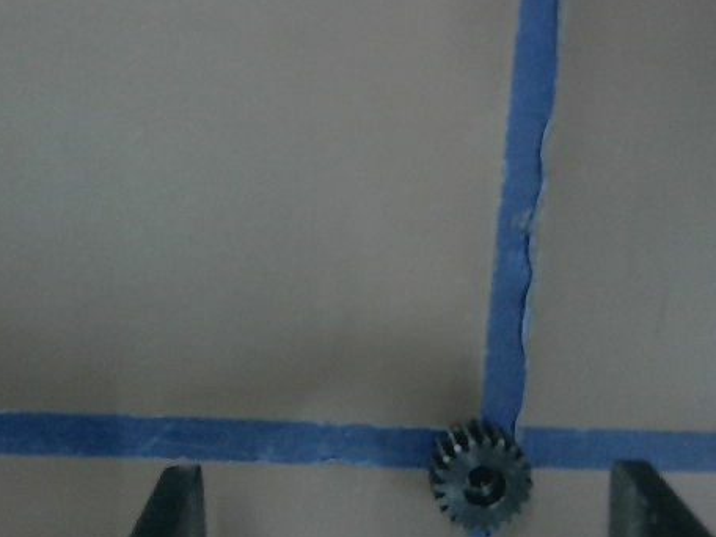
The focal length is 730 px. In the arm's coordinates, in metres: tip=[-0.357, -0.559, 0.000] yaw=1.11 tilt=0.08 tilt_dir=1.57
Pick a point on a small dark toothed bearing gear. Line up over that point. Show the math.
Small dark toothed bearing gear: pixel (479, 471)
Going straight down, the gripper lands at: (398, 469)
Offset right in the image ≈ 0.017 m
Offset up in the image ≈ 0.001 m
Image right, in the arm's axes = (cos(yaw), sin(yaw)) = (cos(1.11), sin(1.11)) = (0.445, 0.896)
Image up, in the arm's axes = (-sin(yaw), cos(yaw)) = (-0.896, 0.445)
Move = offset right · image right + offset up · image up = 0.017 · (0.445, 0.896) + 0.001 · (-0.896, 0.445) = (0.007, 0.016) m
Target = tip + move = (-0.357, -0.559) + (0.007, 0.016) = (-0.350, -0.543) m
Length of the move = √(0.007² + 0.016²) = 0.017 m
Lined up to begin with (within 0.02 m)? 0.017 < 0.02, so yes
